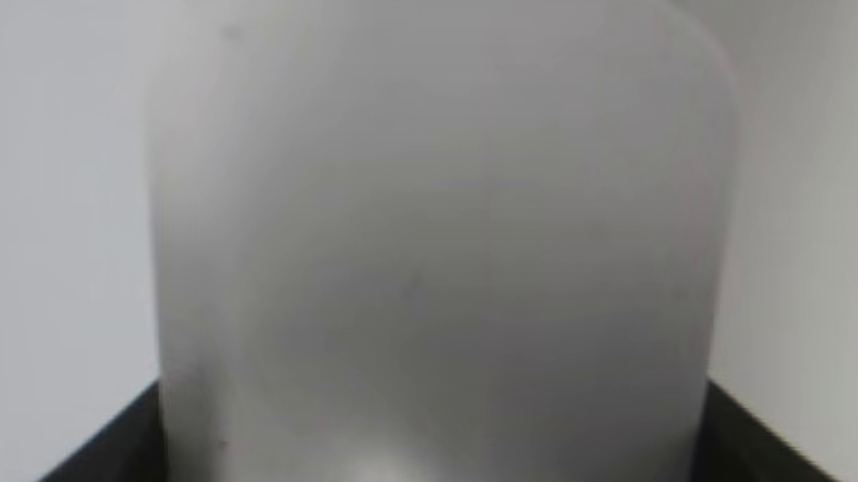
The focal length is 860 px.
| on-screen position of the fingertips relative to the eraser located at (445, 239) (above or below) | Below. |
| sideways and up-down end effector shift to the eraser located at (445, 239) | 0.2 cm right, 3.3 cm up. |
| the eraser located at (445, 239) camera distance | 9.7 cm. |
